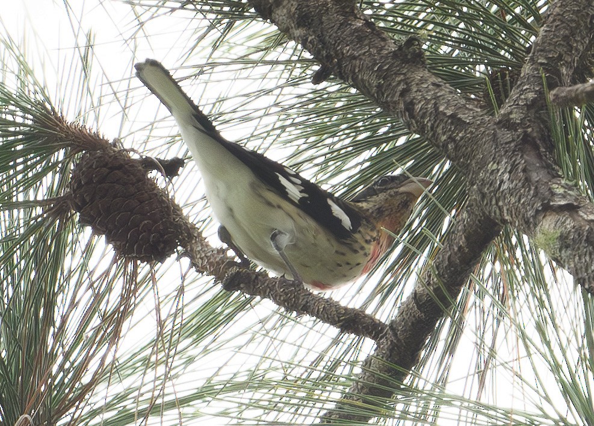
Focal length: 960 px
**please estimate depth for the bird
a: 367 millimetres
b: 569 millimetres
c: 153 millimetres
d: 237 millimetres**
b: 569 millimetres

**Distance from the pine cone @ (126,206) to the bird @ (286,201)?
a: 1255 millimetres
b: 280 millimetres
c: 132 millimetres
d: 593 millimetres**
c: 132 millimetres

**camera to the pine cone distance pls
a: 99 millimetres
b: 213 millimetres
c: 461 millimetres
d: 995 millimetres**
c: 461 millimetres

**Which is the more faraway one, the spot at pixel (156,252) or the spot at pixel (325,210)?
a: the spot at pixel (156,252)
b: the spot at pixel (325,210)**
b: the spot at pixel (325,210)

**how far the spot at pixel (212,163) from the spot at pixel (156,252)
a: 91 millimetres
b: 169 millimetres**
a: 91 millimetres

